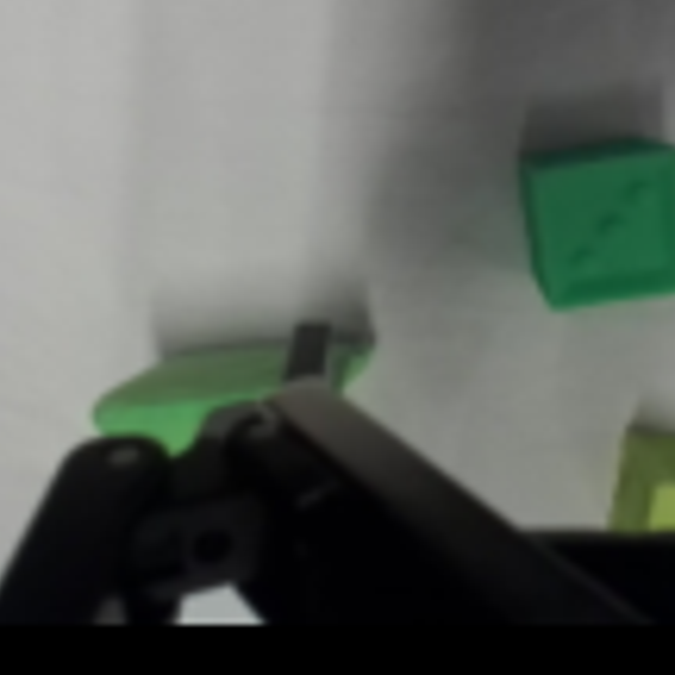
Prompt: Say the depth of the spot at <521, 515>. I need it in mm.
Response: roughly 378 mm

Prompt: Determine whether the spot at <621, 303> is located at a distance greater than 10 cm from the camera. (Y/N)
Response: Y

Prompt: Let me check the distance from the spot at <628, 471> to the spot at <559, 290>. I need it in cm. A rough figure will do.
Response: roughly 11 cm

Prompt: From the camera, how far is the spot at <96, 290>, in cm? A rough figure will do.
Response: roughly 36 cm

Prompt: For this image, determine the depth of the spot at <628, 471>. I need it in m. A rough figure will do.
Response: roughly 0.35 m

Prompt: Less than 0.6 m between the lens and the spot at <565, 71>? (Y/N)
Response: Y

